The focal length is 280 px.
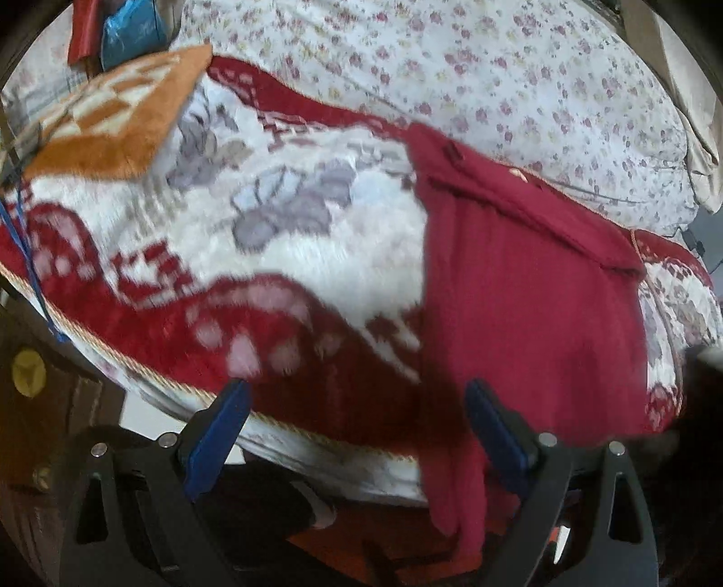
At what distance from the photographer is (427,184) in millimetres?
253

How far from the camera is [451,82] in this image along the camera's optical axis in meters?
0.381

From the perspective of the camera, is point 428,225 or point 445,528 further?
point 428,225

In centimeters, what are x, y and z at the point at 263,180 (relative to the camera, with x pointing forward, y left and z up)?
(25.8, 9.9, 12.7)

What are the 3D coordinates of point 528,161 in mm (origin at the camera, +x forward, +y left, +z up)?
(439, -352, 290)

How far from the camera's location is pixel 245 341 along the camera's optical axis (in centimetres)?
16.8

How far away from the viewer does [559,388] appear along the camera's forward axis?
7.42 inches

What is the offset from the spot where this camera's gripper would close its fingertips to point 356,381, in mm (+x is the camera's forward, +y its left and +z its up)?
(46, 1, -16)

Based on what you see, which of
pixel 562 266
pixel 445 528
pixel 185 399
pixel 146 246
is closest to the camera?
pixel 445 528

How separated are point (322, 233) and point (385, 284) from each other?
0.204ft

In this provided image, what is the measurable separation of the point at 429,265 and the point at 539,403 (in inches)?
5.84

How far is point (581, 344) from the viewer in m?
0.211

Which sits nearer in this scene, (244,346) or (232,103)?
(244,346)

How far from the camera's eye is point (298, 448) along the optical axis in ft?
0.609

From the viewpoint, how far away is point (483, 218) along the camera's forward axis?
24.7cm

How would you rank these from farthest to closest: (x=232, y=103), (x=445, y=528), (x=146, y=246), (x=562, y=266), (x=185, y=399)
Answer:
(x=232, y=103) → (x=562, y=266) → (x=146, y=246) → (x=185, y=399) → (x=445, y=528)

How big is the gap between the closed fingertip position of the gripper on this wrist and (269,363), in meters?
0.066

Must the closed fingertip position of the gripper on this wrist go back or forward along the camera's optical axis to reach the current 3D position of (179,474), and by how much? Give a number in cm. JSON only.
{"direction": "back", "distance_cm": 7.6}

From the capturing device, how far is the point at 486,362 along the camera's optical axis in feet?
0.617

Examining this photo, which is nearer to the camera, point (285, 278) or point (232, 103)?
point (285, 278)

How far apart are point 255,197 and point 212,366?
0.161 meters

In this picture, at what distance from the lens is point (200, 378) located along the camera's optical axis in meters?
0.171

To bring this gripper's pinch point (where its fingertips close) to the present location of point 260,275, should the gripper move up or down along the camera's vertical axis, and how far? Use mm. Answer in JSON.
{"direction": "up", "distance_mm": 54}

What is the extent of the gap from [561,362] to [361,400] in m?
0.185

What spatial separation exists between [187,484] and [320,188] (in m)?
0.238

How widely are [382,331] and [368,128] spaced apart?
1.074 feet

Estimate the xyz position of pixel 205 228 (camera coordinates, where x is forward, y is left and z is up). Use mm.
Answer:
(219, 138, 67)
